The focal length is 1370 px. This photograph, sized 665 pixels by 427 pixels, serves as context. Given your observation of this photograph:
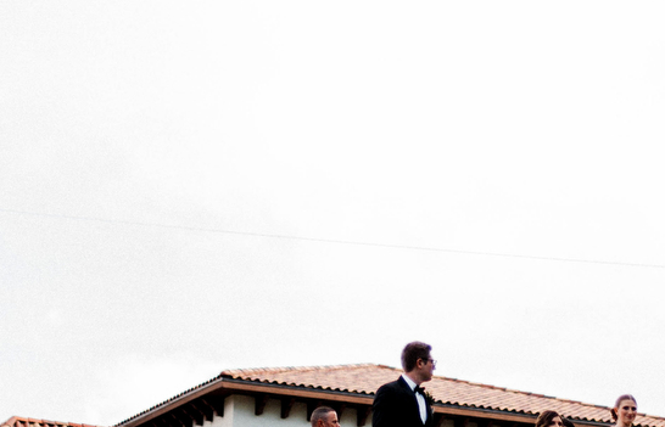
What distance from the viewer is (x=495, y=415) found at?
97.4 feet

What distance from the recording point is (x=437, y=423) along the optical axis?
29.7m

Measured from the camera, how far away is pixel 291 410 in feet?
95.0

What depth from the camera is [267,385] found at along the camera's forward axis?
92.7 ft

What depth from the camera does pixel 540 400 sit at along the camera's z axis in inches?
1268

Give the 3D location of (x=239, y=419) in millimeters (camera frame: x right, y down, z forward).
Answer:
(-1941, 4307, 28669)

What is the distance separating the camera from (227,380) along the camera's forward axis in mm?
28172

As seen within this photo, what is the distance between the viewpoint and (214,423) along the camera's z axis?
29749mm

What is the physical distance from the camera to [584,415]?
31559 millimetres

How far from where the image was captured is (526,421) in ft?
98.6
